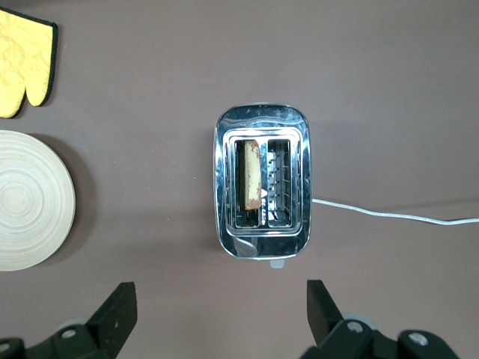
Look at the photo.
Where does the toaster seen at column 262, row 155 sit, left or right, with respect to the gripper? Right
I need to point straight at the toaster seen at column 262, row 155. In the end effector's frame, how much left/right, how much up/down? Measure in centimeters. 4.7 cm right and 6.5 cm up
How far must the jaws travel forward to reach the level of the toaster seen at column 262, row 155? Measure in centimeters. 30.5 cm
